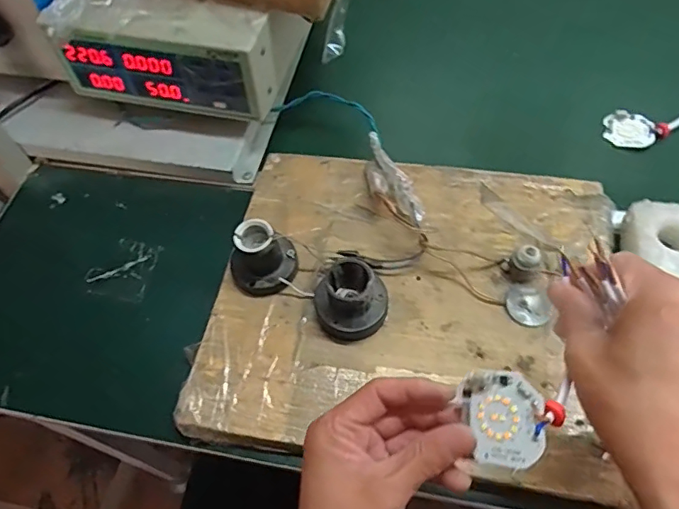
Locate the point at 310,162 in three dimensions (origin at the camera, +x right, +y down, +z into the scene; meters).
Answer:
(-0.029, -0.092, 0.505)

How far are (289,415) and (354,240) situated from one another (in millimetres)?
163

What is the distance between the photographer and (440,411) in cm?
28.9

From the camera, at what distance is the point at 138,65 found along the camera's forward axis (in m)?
0.482

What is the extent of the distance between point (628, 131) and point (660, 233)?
163 mm

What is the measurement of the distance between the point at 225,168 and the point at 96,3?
18.5cm

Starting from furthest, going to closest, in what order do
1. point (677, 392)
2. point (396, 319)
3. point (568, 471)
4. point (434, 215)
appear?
point (434, 215) > point (396, 319) > point (568, 471) > point (677, 392)

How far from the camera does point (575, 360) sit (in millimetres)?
265

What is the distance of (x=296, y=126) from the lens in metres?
0.627

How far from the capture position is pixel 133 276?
0.467 meters

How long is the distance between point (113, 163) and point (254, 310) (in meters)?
0.245

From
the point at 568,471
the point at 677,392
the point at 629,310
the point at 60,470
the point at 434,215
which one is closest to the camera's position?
the point at 677,392

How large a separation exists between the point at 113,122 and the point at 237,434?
0.357 m

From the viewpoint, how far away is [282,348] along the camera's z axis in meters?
0.408

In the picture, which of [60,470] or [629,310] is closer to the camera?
[629,310]

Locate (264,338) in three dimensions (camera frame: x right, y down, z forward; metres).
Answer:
(-0.061, 0.068, 0.412)

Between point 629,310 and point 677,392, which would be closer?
point 677,392

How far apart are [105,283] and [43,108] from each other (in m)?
0.232

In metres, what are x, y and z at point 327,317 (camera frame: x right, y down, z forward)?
(-0.010, 0.049, 0.397)

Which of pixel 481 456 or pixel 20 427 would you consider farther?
pixel 20 427

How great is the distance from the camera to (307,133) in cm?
64.4

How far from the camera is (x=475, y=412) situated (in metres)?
0.278

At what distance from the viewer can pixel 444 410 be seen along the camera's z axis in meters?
0.287
